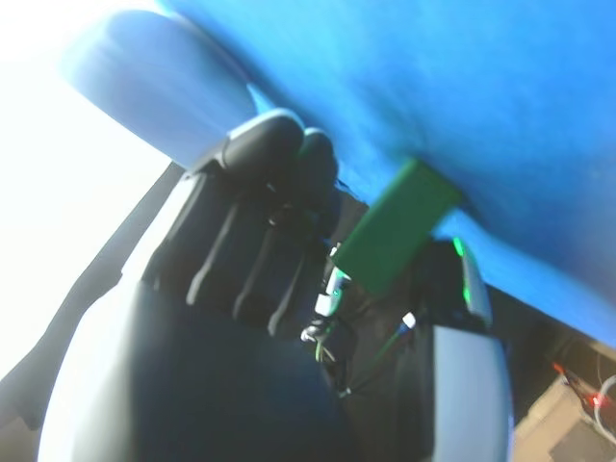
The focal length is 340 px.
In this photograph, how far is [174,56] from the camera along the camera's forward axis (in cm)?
15.0

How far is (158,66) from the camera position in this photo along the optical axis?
148mm

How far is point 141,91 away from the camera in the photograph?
0.490ft

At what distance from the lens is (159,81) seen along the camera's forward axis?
0.494 ft

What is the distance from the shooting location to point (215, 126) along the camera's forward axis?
0.169m

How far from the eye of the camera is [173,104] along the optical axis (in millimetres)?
157
